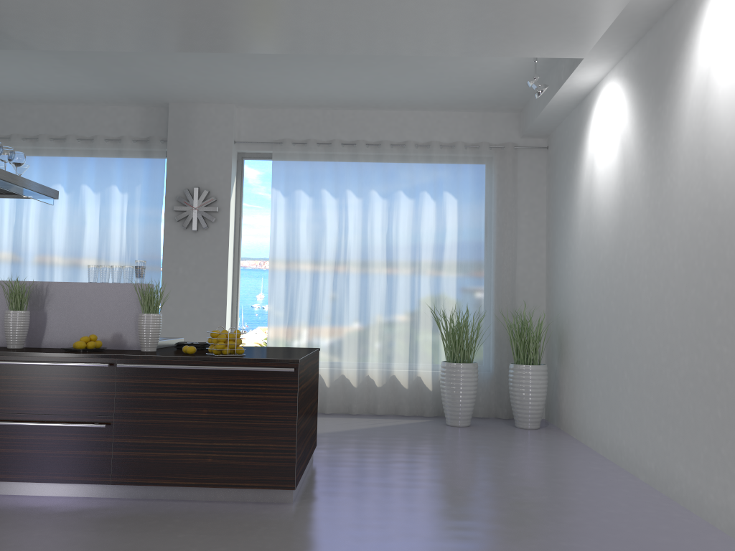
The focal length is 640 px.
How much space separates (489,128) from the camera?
7.37m

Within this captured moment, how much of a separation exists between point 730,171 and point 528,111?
3.74 metres

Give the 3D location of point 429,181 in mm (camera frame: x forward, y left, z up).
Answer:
(7269, -709, 1078)

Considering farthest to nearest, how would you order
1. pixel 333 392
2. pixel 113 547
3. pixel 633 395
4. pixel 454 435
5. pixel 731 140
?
1. pixel 333 392
2. pixel 454 435
3. pixel 633 395
4. pixel 731 140
5. pixel 113 547

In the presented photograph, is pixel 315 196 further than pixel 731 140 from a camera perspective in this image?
Yes

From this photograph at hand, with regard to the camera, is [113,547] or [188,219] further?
[188,219]

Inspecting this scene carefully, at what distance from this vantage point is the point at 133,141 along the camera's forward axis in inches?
293

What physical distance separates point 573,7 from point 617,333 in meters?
2.45

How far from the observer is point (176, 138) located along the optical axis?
287 inches

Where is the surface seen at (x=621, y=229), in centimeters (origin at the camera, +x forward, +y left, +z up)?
(500, -199, 36)

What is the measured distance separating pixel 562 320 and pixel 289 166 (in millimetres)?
3445

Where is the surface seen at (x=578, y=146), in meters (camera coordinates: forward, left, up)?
(6.15, -2.03, 1.24)

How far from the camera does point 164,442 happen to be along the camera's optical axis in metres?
3.75

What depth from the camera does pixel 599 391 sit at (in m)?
5.40

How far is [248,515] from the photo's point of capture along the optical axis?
3528 mm

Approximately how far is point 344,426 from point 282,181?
9.31 feet

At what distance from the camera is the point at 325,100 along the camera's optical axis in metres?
7.09

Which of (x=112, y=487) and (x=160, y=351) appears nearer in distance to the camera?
(x=112, y=487)

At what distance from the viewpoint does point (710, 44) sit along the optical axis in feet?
12.1

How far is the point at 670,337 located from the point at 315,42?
130 inches

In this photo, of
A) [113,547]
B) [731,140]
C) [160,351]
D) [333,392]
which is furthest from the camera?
[333,392]

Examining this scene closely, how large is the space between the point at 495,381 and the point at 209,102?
14.9 ft

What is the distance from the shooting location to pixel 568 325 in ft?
20.7
